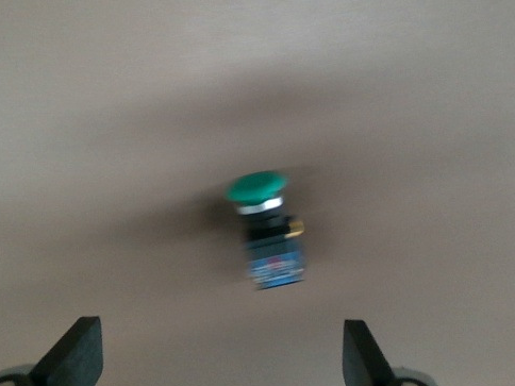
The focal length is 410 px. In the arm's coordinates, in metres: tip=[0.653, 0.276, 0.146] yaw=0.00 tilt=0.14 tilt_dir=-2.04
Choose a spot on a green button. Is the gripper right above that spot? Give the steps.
Green button: at (252, 189)
Spot straight below the gripper: (248, 220)
Error right in the picture ~ 0.004 m
Error up in the picture ~ 0.025 m
Picture right, in the arm's axes = (cos(yaw), sin(yaw)) = (cos(0.00), sin(0.00)) = (1.000, 0.000)
Picture up, in the arm's axes = (-sin(yaw), cos(yaw)) = (0.000, 1.000)
Move = error right * picture right + error up * picture up = 0.004 * (1.000, 0.000) + 0.025 * (0.000, 1.000) = (0.004, 0.025) m
New position = tip + move = (0.653, 0.276) + (0.004, 0.025) = (0.657, 0.301) m
Length of the move = sqrt(0.004**2 + 0.025**2) = 0.025 m
Lined up (within 0.02 m)? 0.025 >= 0.02, so no
